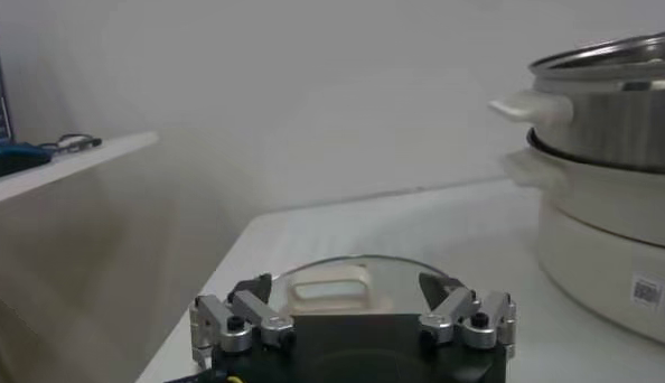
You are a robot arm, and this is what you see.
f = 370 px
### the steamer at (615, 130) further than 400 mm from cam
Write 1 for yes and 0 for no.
0

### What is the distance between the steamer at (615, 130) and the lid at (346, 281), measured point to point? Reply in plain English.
They're about 241 mm apart.

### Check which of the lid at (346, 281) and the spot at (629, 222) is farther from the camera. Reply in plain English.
The more distant is the lid at (346, 281).

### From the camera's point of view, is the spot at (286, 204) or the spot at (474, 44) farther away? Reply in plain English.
I'd go with the spot at (286, 204).

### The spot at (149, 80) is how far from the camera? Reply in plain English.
It's roughly 699 mm from the lens.

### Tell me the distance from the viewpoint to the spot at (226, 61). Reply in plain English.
It's roughly 672 mm from the lens.

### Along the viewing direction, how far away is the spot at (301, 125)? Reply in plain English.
I'd estimate 696 mm.

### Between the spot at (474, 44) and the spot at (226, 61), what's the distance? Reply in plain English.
About 436 mm.

